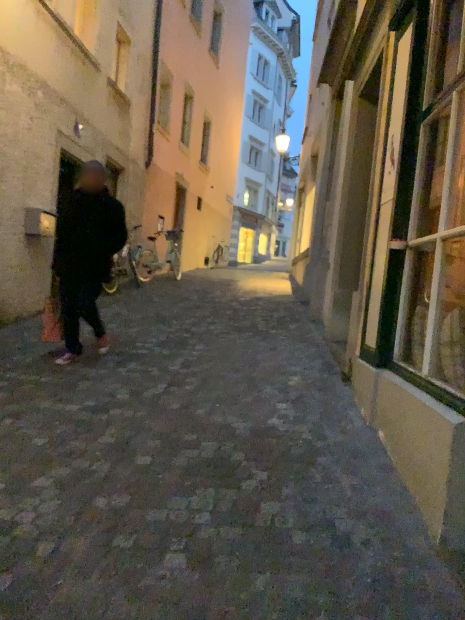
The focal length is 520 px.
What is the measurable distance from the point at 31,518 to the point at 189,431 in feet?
3.75

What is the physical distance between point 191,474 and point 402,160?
2310 millimetres

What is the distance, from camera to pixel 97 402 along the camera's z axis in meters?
3.53

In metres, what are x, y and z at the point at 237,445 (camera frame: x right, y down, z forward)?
(0.03, 0.81, 2.96)

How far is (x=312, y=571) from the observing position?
1.91 metres

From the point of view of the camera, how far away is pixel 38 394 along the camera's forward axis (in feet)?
11.7

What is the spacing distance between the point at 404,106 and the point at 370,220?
2.46ft

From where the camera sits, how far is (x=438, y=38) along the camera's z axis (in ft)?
10.2

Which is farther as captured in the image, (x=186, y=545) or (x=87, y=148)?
(x=87, y=148)

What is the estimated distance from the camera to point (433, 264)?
2793 mm

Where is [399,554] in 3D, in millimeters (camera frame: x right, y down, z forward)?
(667, 998, 2057)

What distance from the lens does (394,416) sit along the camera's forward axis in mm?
2764

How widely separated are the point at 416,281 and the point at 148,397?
1.97m

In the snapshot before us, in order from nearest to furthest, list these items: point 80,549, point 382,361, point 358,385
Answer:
point 80,549
point 382,361
point 358,385

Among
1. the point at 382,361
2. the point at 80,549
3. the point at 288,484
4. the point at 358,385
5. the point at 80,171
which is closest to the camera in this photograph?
the point at 80,549

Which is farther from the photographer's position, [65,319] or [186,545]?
[65,319]

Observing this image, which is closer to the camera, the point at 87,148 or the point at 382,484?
the point at 382,484

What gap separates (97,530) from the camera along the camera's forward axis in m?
2.12

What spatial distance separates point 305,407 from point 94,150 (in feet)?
8.84

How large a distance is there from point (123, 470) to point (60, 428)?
0.63m

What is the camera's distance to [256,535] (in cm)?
212

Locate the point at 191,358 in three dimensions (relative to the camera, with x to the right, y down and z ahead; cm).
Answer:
(-36, 50, 466)

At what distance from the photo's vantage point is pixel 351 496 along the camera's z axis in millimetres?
2467
